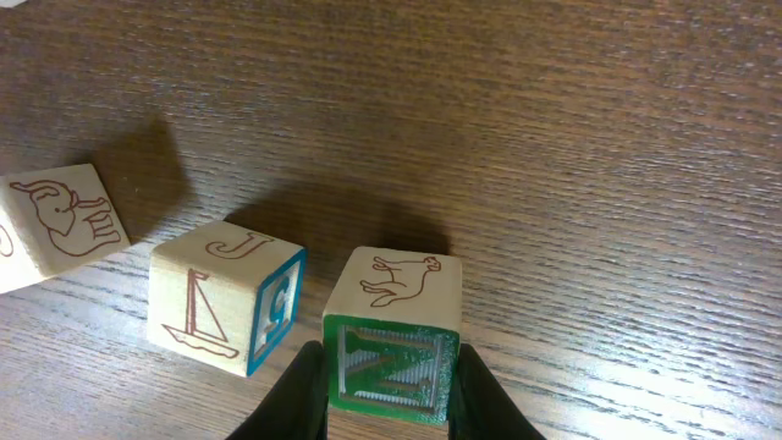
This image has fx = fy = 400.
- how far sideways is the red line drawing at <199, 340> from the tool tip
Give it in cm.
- The off-center distance of the red line drawing at <199, 340> from the gripper centerline is 4.9 cm left.
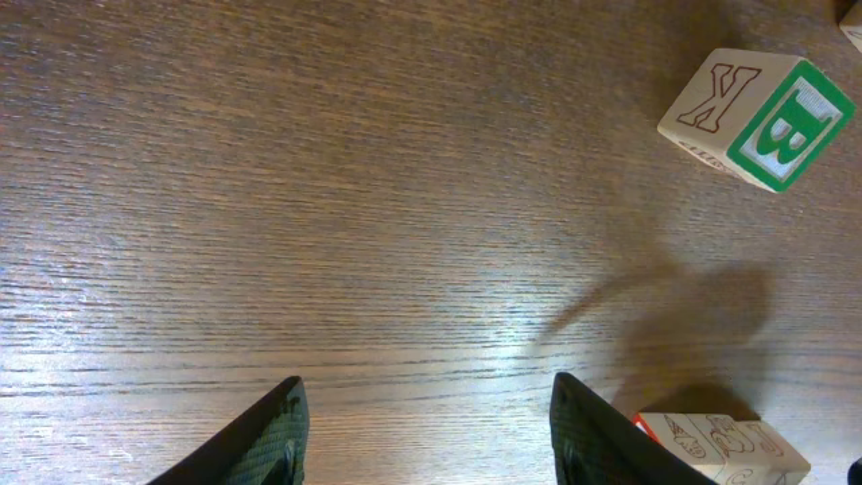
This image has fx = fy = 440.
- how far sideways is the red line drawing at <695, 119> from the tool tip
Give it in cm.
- The off-center distance of the red line drawing at <695, 119> from the gripper centerline is 8.2 cm right.
